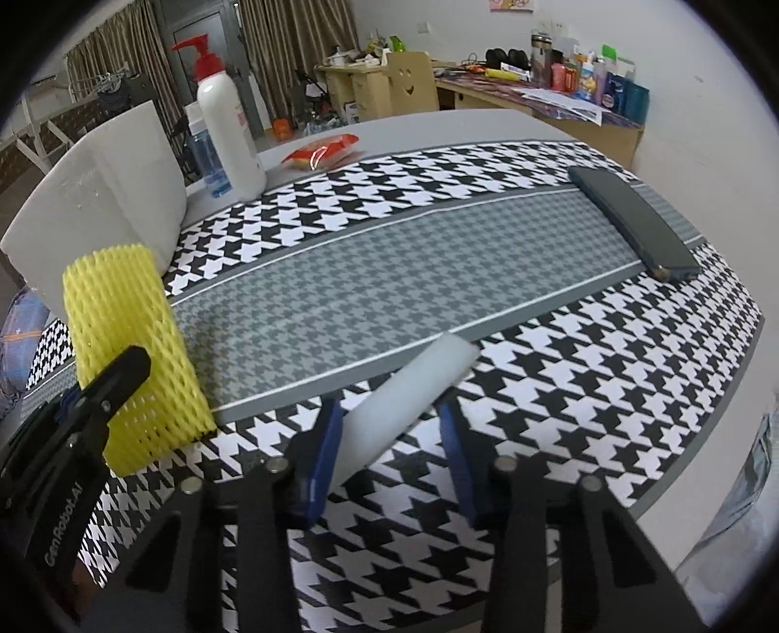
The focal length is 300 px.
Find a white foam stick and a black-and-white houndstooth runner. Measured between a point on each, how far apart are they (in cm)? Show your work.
White foam stick: pixel (396, 405), depth ≈ 12.4 cm
Black-and-white houndstooth runner: pixel (609, 383), depth ≈ 12.5 cm
Difference in the image plane ≈ 11.4 cm
Depth difference = 12.5 - 12.4 = 0.1 cm
Distance = √(difference in the image plane² + depth difference²) = √(11.4² + 0.1²) = 11.4 cm
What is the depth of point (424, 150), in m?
0.292
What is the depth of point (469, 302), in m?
0.164
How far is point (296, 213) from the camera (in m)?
0.238
